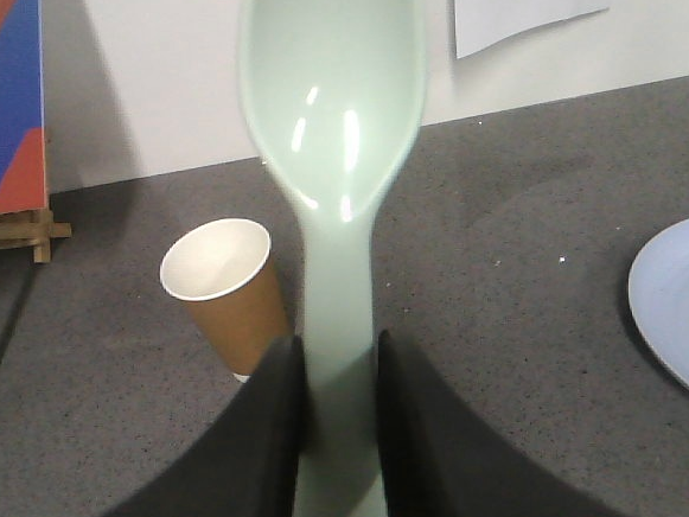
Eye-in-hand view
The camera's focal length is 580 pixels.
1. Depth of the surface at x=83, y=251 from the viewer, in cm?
72.1 cm
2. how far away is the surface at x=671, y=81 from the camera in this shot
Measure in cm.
74.5 cm
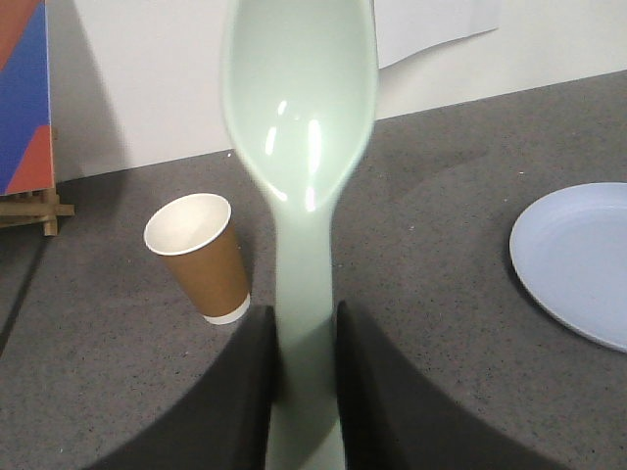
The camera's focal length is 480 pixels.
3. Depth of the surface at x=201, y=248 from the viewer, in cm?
45.6 cm
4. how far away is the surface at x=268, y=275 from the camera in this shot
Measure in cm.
59.1 cm
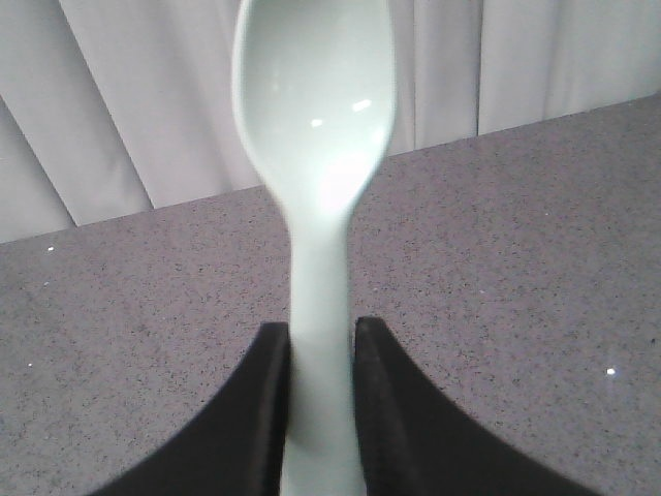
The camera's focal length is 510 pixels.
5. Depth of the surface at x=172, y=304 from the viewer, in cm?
60.3 cm
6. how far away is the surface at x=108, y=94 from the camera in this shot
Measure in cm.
65.4 cm
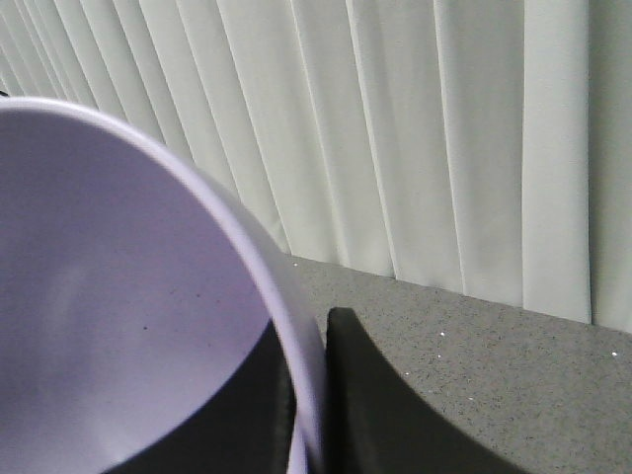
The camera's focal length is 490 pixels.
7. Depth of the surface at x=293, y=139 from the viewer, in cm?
93.0 cm
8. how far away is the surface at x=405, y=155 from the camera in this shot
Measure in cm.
77.6 cm
